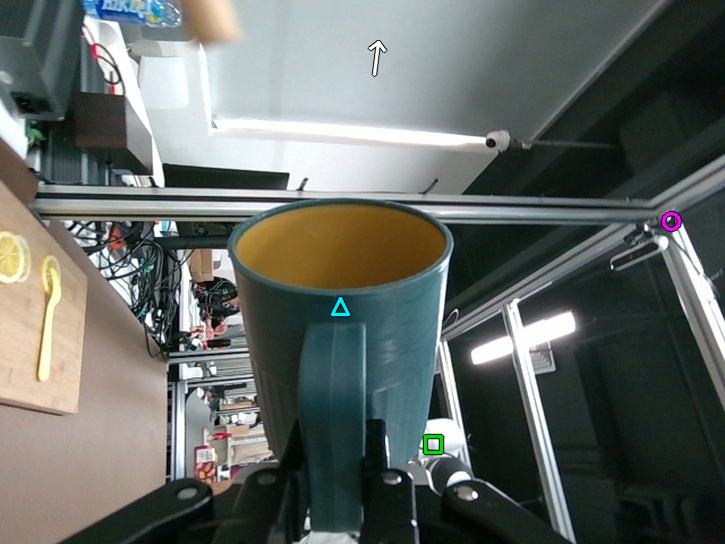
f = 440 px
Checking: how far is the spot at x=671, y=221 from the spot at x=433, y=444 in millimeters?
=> 738
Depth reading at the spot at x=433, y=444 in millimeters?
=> 1090
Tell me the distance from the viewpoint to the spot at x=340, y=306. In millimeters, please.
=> 114
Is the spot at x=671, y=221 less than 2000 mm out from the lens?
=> yes
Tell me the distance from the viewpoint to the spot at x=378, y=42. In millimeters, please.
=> 2754
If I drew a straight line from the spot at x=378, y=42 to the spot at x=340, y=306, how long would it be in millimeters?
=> 3031
